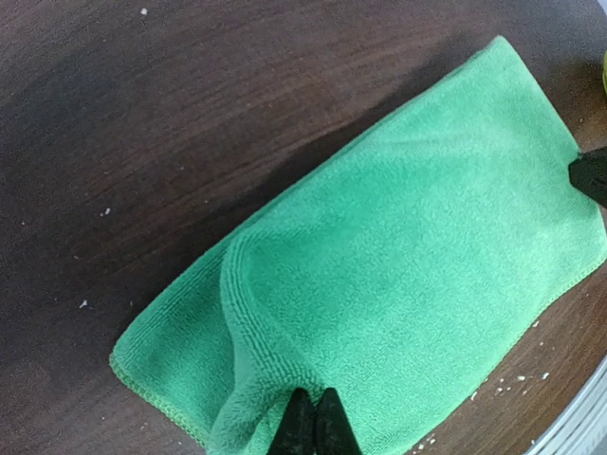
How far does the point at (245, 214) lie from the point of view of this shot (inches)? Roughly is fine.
6 inches
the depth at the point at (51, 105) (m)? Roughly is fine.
0.12 meters
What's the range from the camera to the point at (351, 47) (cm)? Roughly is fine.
15 centimeters
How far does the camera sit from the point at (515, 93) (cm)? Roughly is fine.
14 centimeters
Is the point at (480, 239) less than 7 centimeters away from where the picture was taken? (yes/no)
no
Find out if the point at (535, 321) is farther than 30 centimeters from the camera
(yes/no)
no
